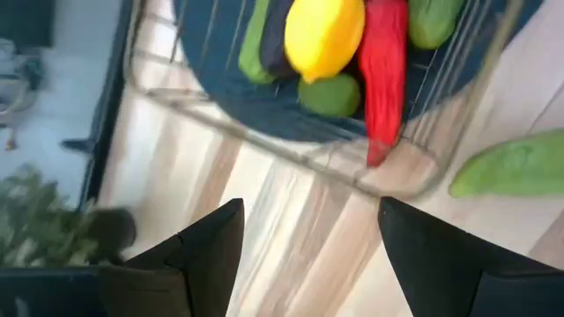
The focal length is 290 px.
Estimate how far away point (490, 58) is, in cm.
20.9
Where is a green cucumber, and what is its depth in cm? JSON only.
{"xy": [520, 163], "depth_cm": 17.6}
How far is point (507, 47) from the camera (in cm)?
20.5
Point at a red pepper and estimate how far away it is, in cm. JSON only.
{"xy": [384, 67], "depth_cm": 20.4}
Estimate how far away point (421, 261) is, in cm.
7.7
